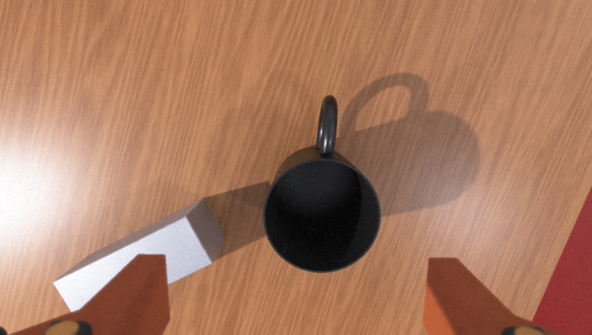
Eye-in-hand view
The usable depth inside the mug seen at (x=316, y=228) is 0.090m.
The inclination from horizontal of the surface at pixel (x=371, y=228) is 89 degrees.
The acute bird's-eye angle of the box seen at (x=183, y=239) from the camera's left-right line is 27 degrees.
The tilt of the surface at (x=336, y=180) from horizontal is 0 degrees.
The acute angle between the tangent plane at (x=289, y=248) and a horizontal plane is 89 degrees.
